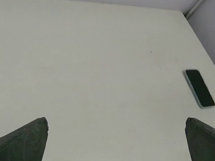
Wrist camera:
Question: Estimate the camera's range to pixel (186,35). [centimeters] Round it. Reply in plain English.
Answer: The distance from the camera to pixel (186,35) is 92 cm.

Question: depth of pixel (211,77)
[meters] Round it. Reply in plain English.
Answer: From the lens, pixel (211,77) is about 0.84 m away.

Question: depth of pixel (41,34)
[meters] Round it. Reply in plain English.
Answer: The camera sees pixel (41,34) at a depth of 0.64 m.

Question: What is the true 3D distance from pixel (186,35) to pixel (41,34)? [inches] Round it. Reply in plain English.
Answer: Pixel (186,35) and pixel (41,34) sit about 23 in from each other.

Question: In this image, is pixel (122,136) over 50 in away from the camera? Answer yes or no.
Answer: No.

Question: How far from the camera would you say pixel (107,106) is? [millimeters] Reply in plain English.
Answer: From the viewpoint of this photo, pixel (107,106) is 599 mm away.

